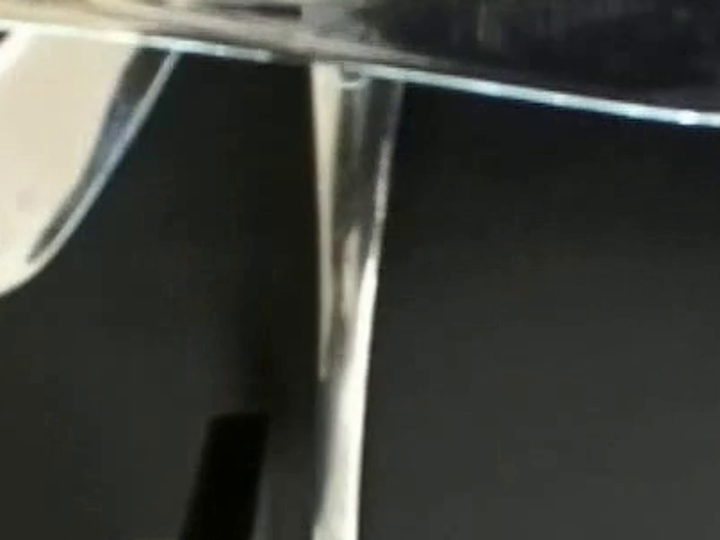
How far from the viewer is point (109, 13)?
139mm

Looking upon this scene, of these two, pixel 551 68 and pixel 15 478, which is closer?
pixel 551 68

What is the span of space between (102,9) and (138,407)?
0.171 feet

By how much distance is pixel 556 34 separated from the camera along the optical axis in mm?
137

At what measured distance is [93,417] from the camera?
0.168 m

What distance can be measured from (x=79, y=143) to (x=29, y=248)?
0.016 m

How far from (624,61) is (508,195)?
0.067ft

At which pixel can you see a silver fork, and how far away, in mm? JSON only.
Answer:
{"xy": [339, 359], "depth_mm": 159}

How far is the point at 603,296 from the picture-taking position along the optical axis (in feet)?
0.504

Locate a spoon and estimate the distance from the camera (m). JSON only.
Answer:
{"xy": [601, 36], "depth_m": 0.137}

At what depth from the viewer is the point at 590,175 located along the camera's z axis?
0.147m

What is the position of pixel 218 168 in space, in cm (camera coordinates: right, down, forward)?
(-1.6, -1.2, 15.1)

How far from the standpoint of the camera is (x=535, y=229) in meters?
0.151

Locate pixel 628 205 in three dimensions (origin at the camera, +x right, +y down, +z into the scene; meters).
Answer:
(0.031, -0.007, 0.148)

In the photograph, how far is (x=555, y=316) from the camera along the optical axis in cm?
15.5

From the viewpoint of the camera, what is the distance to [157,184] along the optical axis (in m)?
0.153

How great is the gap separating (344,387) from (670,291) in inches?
1.62

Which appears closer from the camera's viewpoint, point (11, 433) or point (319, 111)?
point (319, 111)
